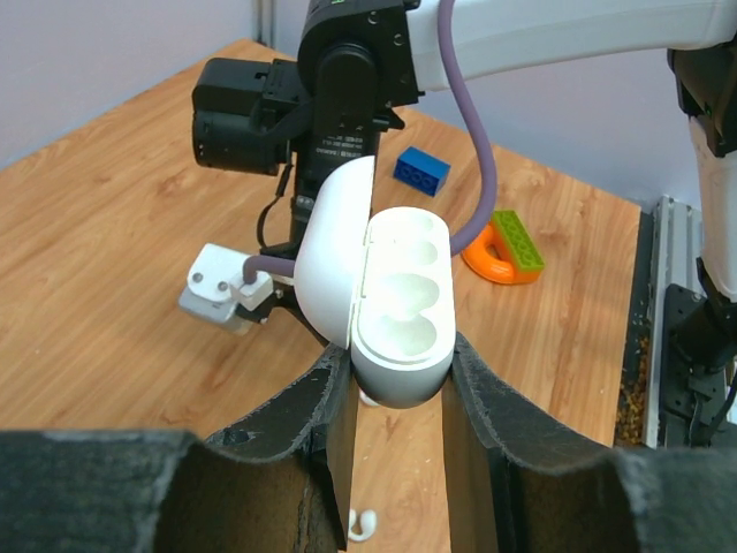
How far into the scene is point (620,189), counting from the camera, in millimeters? About 787 mm
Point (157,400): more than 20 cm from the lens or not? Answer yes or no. Yes
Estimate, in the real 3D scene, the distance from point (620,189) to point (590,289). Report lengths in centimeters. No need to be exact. About 28 cm
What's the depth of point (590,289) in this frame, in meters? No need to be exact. About 0.60 m
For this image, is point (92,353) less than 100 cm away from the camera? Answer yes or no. Yes
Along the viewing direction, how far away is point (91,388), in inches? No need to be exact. About 17 in
